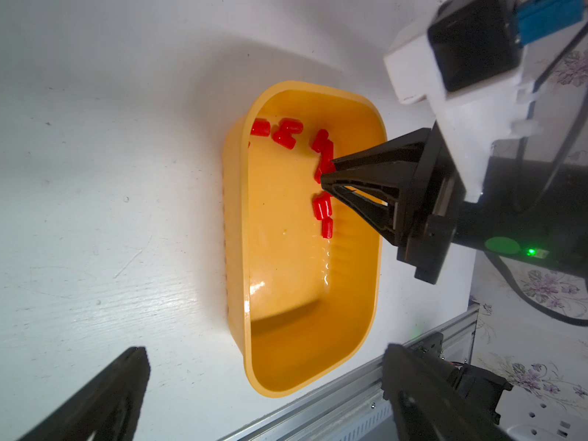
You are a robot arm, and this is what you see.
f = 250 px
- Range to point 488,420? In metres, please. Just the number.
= 0.067
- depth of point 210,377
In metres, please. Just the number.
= 0.243
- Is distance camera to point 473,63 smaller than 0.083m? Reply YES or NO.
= NO
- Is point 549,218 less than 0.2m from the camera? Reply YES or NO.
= YES
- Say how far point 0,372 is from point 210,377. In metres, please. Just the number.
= 0.157
